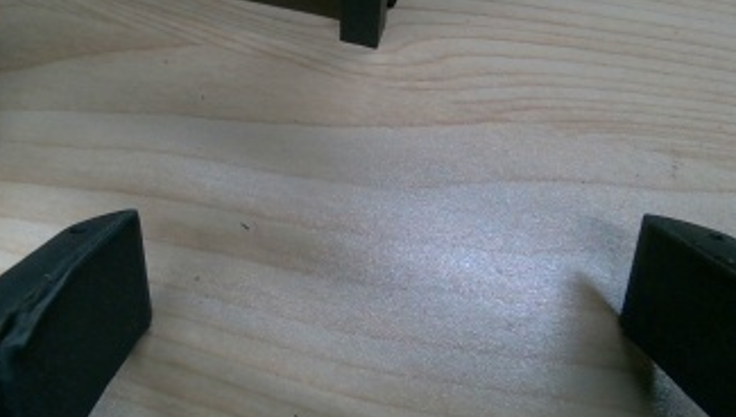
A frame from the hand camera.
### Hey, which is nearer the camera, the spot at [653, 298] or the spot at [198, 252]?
spot at [653, 298]

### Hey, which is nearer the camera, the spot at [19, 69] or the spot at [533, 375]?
spot at [533, 375]

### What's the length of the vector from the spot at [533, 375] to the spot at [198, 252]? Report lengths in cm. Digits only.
8.9

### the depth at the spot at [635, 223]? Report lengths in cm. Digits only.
13.4

